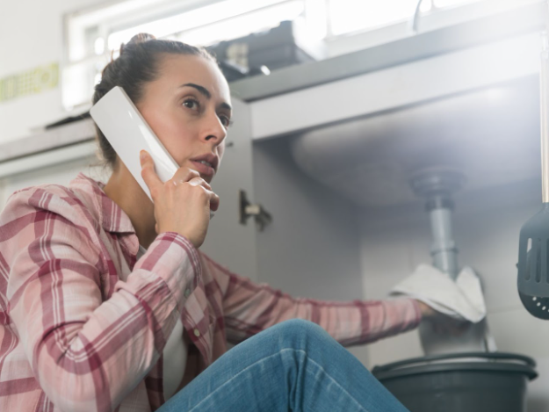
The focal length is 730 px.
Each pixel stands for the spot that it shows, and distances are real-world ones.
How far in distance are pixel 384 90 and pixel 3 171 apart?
0.75 metres

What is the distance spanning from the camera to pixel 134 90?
3.66ft

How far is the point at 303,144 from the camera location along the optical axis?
1.50 metres

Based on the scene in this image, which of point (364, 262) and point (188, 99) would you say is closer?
point (188, 99)

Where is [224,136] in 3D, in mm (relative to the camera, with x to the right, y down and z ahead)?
(-75, -105, 1110)

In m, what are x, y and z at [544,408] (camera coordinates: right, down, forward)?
(0.61, 0.46, 1.64)

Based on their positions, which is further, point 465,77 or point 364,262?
point 364,262

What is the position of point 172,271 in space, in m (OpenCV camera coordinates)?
(-0.12, 0.07, 0.84)

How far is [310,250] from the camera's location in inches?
65.7

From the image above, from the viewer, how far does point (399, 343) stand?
187cm

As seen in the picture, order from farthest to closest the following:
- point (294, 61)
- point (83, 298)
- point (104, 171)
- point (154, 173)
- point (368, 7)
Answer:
point (368, 7), point (294, 61), point (104, 171), point (154, 173), point (83, 298)

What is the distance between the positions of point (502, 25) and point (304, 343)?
717 mm

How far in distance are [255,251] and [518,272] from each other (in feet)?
2.17

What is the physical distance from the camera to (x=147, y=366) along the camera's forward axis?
786 millimetres

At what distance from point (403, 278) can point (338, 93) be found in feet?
2.10

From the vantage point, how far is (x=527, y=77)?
1263 millimetres

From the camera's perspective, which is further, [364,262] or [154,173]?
[364,262]

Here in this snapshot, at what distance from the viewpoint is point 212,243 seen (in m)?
1.30

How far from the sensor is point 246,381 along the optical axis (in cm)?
86

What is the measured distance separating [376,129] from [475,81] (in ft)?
0.71

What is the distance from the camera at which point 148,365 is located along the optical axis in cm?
79

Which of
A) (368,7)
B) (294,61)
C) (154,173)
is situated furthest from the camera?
(368,7)

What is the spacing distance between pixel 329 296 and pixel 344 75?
56cm
